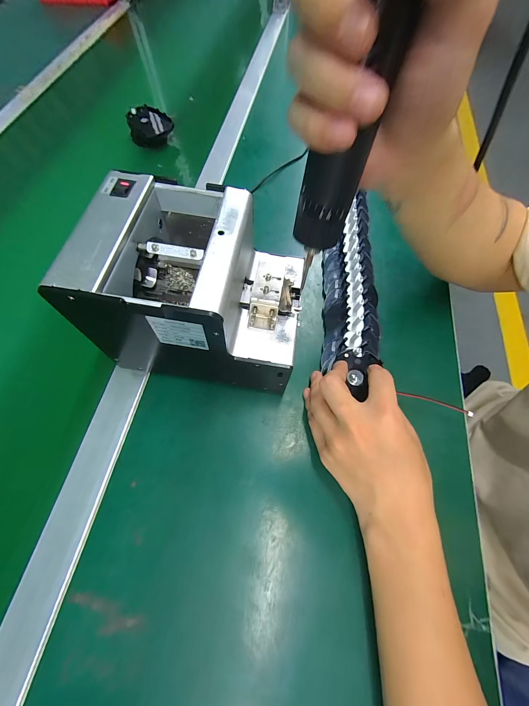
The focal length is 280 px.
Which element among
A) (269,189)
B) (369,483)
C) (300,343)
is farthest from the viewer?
(269,189)

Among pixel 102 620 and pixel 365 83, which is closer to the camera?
pixel 365 83

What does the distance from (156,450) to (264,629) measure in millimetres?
174

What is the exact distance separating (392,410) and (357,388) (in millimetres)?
66

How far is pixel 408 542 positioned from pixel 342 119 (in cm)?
26.8

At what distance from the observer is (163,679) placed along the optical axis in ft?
0.690

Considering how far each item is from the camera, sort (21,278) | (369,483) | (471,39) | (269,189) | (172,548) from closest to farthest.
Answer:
1. (471,39)
2. (369,483)
3. (172,548)
4. (269,189)
5. (21,278)

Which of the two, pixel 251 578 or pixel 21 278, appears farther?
pixel 21 278

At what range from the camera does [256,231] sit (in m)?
0.432

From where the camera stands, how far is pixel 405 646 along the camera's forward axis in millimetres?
192

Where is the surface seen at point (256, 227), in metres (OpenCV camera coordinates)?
(-0.012, -0.191, 0.429)

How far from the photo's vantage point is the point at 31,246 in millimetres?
621

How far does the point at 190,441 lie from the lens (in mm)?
292

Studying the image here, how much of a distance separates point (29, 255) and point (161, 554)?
0.693 metres

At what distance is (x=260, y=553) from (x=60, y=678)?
166mm

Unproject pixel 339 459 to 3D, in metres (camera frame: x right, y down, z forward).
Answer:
(0.062, 0.089, 0.235)

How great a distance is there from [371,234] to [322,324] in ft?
0.508

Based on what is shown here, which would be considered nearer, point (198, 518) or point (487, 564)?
point (198, 518)

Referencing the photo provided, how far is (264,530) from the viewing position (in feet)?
0.832

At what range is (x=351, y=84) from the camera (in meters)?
0.124

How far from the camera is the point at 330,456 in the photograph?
0.244 m

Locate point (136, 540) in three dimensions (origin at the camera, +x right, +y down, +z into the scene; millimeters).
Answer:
(-113, 166, 249)

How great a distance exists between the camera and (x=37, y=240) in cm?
62.5
